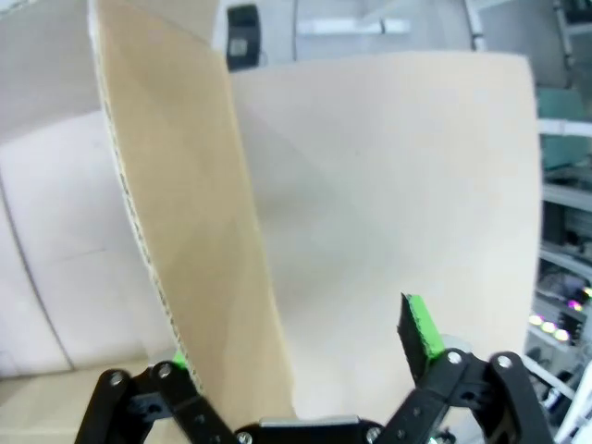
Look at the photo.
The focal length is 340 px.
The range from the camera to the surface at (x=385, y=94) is 31.4 cm.
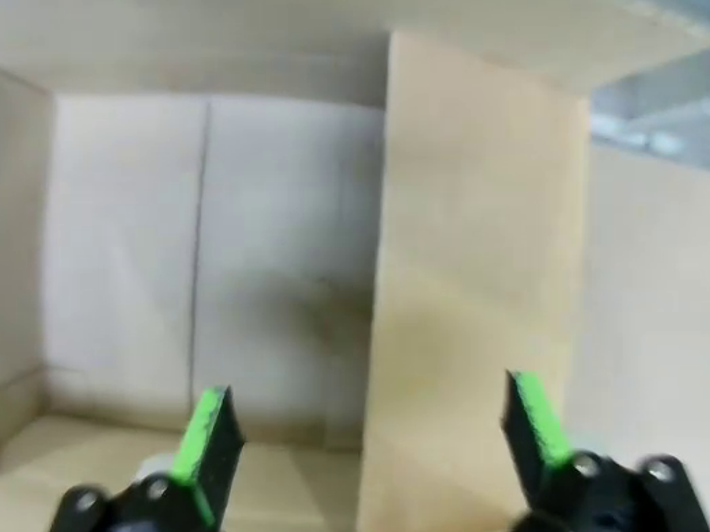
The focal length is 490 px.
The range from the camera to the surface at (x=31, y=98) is 29.9 cm.
